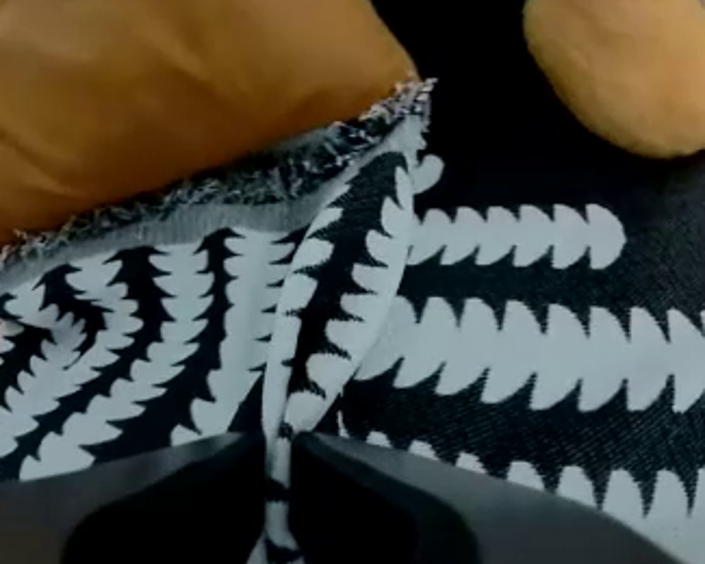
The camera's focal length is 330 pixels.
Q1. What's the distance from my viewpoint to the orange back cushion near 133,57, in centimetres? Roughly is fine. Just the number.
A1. 12

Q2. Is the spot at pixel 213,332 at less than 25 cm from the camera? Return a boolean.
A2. true

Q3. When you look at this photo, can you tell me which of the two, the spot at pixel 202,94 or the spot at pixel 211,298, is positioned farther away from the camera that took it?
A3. spot at pixel 211,298

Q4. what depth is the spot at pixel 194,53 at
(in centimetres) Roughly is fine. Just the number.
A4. 12

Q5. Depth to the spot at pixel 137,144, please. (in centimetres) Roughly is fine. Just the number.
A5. 14

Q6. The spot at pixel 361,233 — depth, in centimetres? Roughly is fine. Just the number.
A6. 14

